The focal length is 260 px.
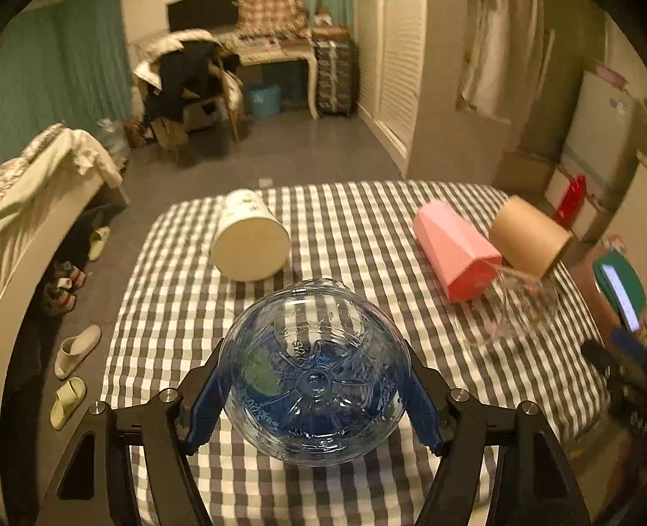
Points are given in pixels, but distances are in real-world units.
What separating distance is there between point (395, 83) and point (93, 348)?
204.2 centimetres

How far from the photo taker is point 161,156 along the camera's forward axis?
1.730 meters

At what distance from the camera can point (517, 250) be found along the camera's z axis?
234mm

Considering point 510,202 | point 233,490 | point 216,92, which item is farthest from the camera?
point 216,92

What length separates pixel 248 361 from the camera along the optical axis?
0.289 ft

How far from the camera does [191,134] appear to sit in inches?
78.01

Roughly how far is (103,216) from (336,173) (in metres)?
1.451

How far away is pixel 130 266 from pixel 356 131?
1.794 meters

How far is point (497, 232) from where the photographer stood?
25.9 centimetres

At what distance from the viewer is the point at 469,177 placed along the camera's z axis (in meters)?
1.338

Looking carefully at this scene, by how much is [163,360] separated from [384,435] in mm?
198

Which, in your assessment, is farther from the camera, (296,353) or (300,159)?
(300,159)

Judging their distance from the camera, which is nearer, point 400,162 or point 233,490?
point 233,490

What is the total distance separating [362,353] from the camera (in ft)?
0.301

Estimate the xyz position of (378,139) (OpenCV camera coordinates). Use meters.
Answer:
(0.404, -0.894, 1.738)

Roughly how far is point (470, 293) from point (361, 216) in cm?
15.8

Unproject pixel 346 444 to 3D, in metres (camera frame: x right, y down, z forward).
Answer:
(0.009, 0.066, 0.081)

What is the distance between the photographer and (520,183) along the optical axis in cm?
139.0

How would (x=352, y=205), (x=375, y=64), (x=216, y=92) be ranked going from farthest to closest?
(x=375, y=64)
(x=216, y=92)
(x=352, y=205)

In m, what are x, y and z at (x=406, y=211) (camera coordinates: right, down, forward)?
(0.109, -0.067, 0.331)

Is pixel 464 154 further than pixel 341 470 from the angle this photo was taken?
Yes

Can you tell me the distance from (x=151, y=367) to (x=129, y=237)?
123.8 cm

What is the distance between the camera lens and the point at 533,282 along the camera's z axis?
181mm
